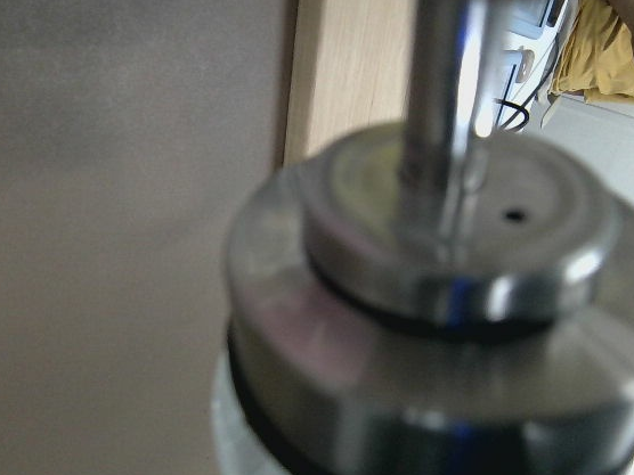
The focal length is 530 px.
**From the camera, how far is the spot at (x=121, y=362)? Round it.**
roughly 11 in

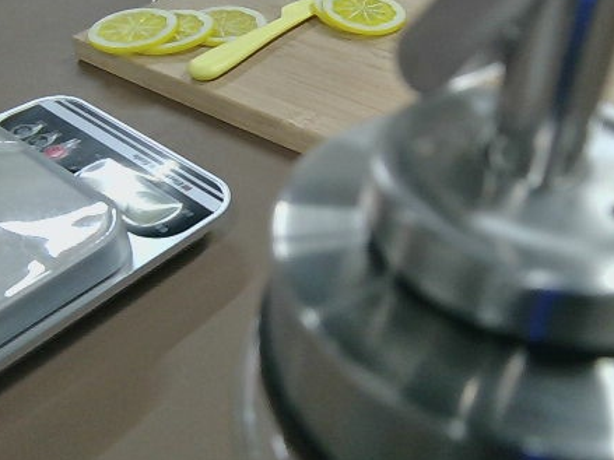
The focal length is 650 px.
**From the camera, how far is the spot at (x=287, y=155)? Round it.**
roughly 14 in

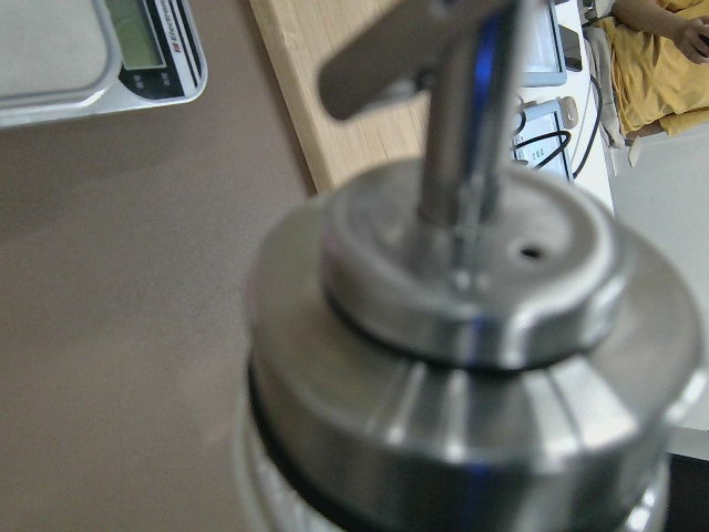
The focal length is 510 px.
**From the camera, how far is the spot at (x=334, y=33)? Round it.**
roughly 13 in

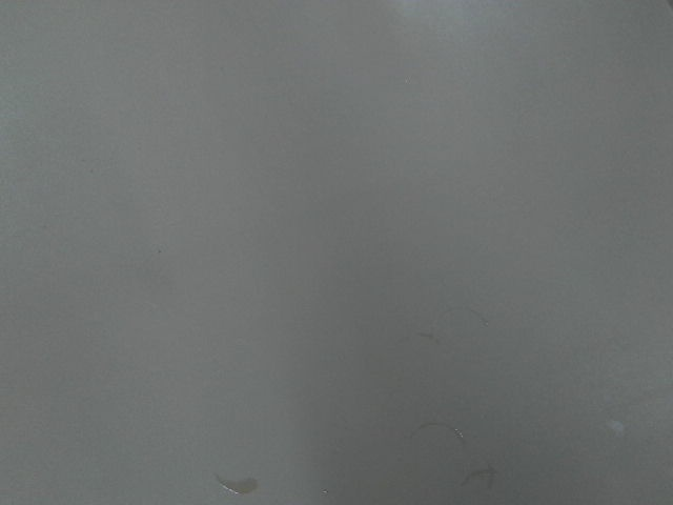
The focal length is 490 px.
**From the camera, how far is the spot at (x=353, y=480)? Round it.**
roughly 14 in

